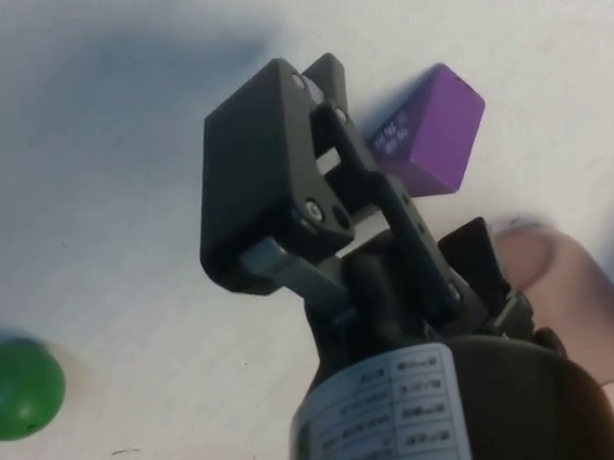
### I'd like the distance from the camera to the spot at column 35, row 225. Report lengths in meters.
0.271

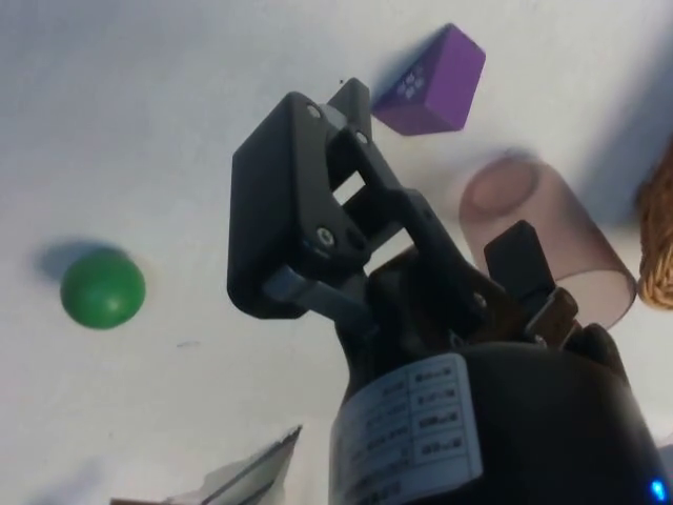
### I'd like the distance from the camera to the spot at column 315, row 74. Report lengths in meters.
0.313

